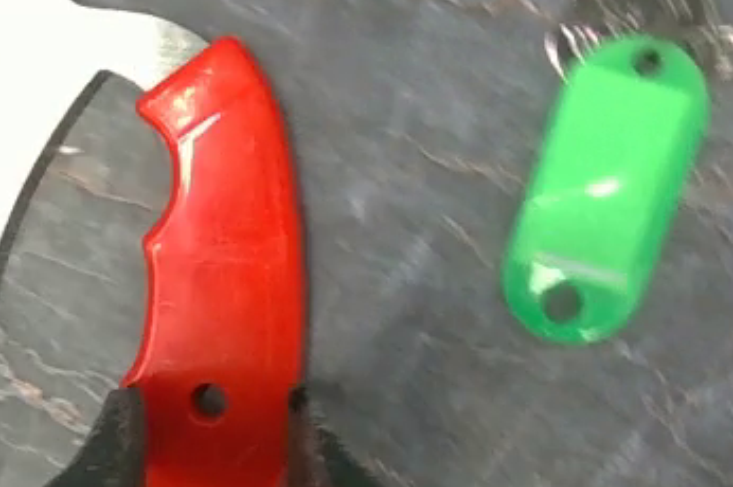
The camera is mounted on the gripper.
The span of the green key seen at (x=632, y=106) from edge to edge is 2.2 centimeters.
